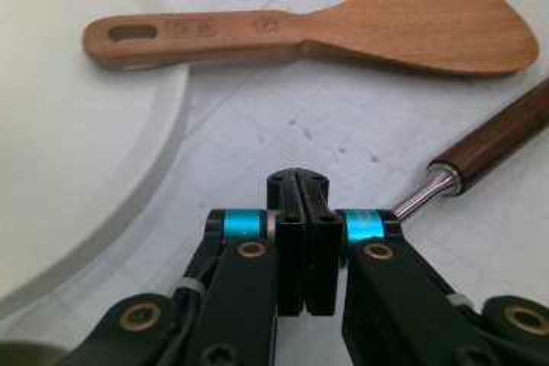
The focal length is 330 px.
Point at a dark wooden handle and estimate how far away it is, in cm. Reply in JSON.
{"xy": [479, 153], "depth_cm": 13.0}
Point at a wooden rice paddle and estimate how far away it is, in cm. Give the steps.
Position in the image: (444, 35)
Edges: (83, 37), (534, 37)
Span in pixels = 534 - 83 = 451 px
True span ≈ 22.1 cm
Depth = focal length * true span / span in pixels = 330 * 22.1 / 451 = 16.2 cm
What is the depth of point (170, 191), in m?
0.128
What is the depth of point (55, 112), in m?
0.129
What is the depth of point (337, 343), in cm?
10.8
